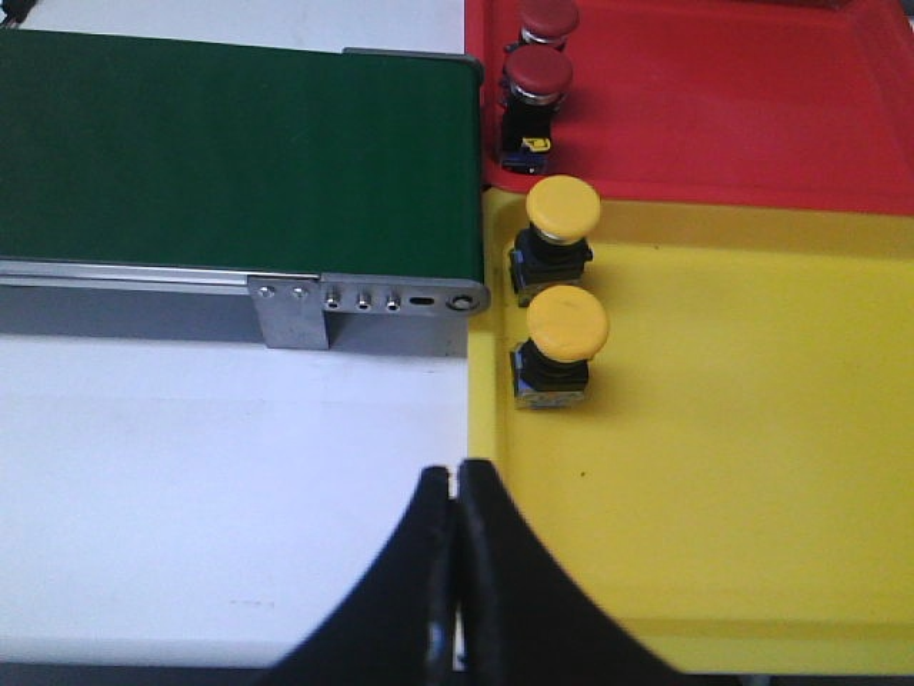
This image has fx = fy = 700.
Estimate depth: the yellow tray at <721, 493>. Answer in cm. Answer in JSON.
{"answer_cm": 35.8}
Tell me the width of the yellow button at <566, 320> in the real world. Answer in cm. Answer in JSON.
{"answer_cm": 3.7}
9 centimeters of clearance, enough for the red-capped button at <537, 67>? Answer in JSON.
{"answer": true}
Which of the red-capped button at <537, 67> and the yellow button at <566, 320> is at the front, depth-wise? Answer in JSON.
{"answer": "yellow button"}
